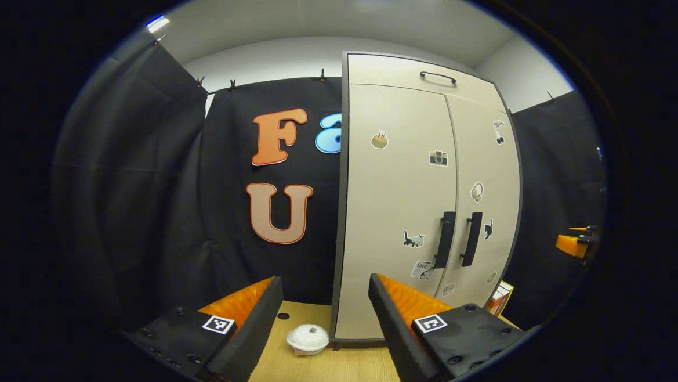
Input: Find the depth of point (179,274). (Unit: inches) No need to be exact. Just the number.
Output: 19
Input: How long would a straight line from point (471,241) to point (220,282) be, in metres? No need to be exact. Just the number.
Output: 1.06
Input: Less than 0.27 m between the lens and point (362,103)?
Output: No.
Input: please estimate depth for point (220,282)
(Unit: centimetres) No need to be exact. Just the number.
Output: 70
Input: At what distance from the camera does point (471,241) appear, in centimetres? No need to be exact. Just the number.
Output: 33
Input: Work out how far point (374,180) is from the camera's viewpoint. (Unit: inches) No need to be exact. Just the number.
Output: 15
